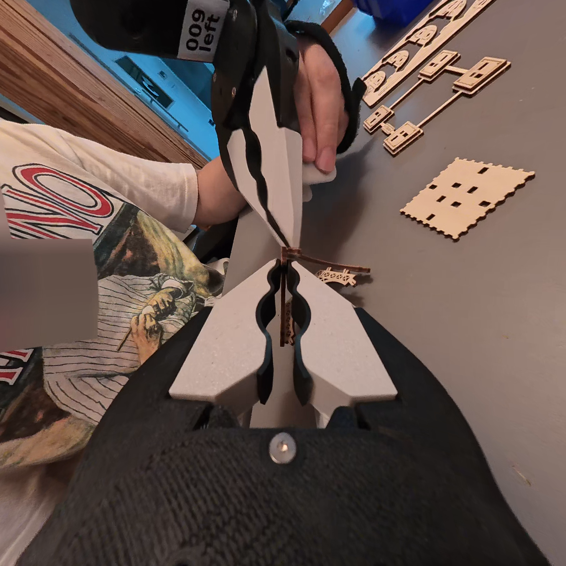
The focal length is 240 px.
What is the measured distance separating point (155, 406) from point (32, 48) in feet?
3.211

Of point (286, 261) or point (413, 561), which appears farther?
point (286, 261)

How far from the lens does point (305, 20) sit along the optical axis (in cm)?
75.8

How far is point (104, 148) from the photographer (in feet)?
1.072

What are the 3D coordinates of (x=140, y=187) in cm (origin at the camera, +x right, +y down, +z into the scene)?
(-20.4, -13.6, 34.1)

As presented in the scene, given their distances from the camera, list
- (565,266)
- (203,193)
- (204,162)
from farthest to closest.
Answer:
(204,162) > (203,193) > (565,266)

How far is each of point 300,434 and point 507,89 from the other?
0.784 ft

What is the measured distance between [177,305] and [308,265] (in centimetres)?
19.8

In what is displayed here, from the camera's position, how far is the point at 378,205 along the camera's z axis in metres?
0.187

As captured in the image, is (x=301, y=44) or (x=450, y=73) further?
(x=450, y=73)

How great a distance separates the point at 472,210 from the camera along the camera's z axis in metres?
0.132

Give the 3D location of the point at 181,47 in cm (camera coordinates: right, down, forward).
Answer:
(-6.8, -15.8, 15.9)

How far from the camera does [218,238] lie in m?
0.498

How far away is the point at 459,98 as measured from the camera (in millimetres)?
181

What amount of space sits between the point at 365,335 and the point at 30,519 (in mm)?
320

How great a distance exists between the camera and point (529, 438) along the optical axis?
0.273 feet

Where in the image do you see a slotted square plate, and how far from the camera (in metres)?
(465, 199), 0.138 metres

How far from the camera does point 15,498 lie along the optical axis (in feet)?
0.661
